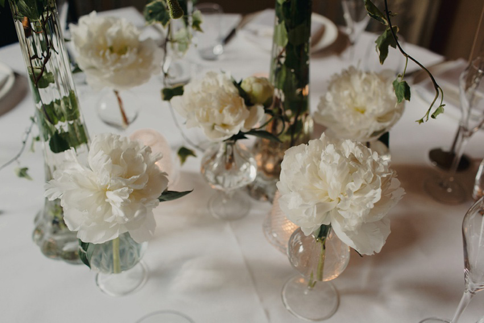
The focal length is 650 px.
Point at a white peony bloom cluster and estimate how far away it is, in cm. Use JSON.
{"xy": [339, 191], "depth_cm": 66.1}
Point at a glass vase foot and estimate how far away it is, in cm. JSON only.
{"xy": [123, 280], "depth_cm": 81.9}
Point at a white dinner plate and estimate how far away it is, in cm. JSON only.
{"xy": [267, 31], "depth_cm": 127.3}
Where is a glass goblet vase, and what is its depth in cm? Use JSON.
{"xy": [228, 178], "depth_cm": 86.2}
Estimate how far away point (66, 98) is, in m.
0.777
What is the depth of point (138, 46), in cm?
89.0
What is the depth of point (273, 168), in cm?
92.8
